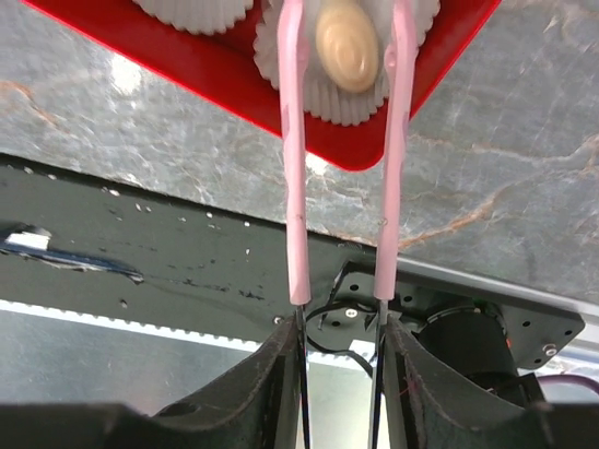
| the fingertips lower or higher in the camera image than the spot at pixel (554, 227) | lower |
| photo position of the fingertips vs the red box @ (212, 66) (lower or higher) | lower |
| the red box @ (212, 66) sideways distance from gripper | 2.0 in left |
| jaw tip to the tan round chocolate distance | 4.5 in |
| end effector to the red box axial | 3.4 in |
